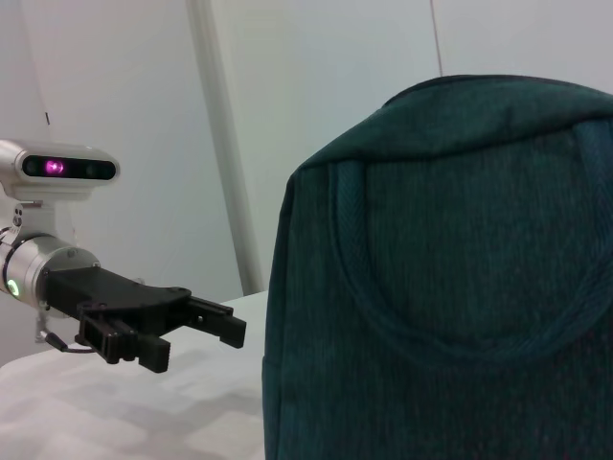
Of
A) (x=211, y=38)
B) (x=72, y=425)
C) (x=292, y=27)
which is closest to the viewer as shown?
(x=72, y=425)

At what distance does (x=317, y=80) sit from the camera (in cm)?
96.4

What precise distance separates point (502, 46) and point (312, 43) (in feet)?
1.242

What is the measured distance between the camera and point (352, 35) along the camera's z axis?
2.822ft

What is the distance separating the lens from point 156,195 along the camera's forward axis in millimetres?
1427

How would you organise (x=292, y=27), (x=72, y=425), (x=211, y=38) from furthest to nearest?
(x=211, y=38)
(x=292, y=27)
(x=72, y=425)

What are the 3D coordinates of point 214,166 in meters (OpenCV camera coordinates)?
(-0.246, -0.163, 1.439)

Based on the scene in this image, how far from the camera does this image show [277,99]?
1.093 metres

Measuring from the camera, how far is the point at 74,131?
4.411 feet

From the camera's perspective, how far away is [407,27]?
2.508 ft

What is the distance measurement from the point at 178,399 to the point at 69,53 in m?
1.034

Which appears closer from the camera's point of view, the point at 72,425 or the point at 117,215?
the point at 72,425

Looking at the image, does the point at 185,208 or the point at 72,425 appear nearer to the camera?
the point at 72,425

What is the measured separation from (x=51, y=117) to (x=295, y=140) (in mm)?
622

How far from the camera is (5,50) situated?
1.283m

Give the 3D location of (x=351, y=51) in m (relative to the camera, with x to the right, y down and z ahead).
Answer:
(0.058, -0.270, 0.871)

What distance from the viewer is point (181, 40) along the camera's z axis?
1361mm

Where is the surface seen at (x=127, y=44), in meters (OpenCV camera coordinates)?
(-0.423, -0.428, 1.335)

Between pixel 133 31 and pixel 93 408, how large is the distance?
102.0cm

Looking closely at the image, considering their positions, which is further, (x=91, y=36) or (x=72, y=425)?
(x=91, y=36)

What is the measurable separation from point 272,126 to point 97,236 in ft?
1.870

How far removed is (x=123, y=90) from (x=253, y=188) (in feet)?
1.285

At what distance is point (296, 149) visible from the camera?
1074mm
